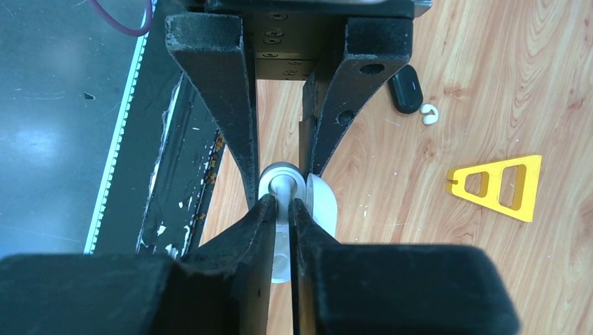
To line up with the yellow triangle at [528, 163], the gripper must shift right.
The fingertips would draw even with the white earbud after a forward move of 0.240 meters.
Along the tool axis, the yellow triangle sits beyond the tool tip by 0.186 meters.
Relative to the end effector, the white earbud falls on the right.
